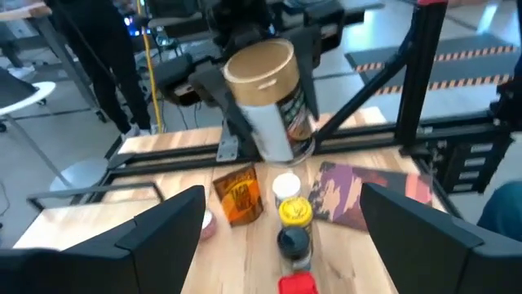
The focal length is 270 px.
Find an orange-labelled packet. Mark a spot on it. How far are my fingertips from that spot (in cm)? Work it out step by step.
Where the fingertips would meet: at (287, 195), depth ≈ 11.0 cm
Orange-labelled packet: at (236, 186), depth ≈ 46.7 cm
Forward = object depth - fingertip depth = 46.7 - 11.0 = 35.7 cm
Right of the fingertips ≈ -5.6 cm
Down from the fingertips ≈ 4.6 cm
Straight-line distance = √(forward² + right² + down²) = √(35.7² + (-5.6)² + 4.6²) = 36.4 cm
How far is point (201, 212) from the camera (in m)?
0.099
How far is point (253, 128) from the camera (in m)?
0.235
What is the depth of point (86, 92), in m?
2.387
